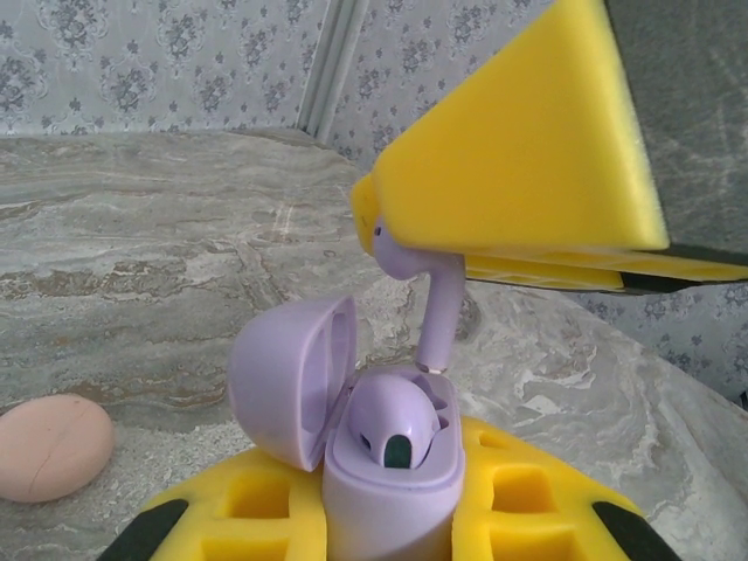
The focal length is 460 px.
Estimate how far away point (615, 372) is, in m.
0.463
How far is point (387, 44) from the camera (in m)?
0.687
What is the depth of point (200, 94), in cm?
59.2
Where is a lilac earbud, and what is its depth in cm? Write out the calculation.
Position in the image: (393, 420)
Edges: (350, 400), (430, 440)
Apparent span = sqrt((430 - 350)^2 + (440 - 400)^2) = 89 px
Real span ≈ 1.3 cm
Distance from the camera = focal length * real span / apparent span = 460 * 1.3 / 89 = 6.7 cm
